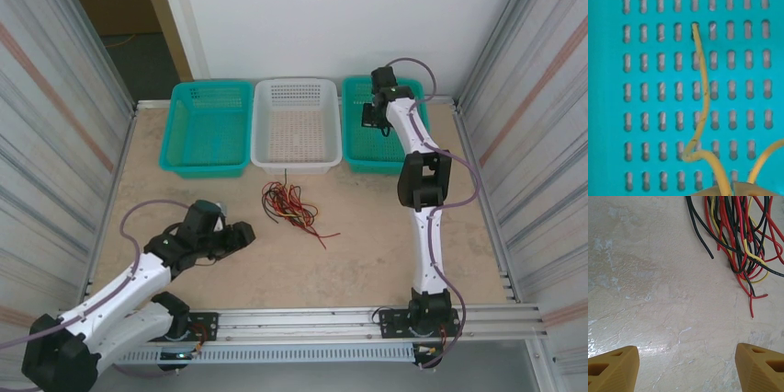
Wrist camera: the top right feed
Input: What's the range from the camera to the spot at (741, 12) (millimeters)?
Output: About 154 millimeters
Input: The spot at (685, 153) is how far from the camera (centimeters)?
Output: About 15.5 centimeters
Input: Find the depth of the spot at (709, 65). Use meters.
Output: About 0.158 meters
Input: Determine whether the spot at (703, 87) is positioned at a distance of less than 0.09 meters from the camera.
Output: No
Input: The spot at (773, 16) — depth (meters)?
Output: About 0.151 meters
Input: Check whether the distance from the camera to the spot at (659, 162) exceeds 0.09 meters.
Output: Yes
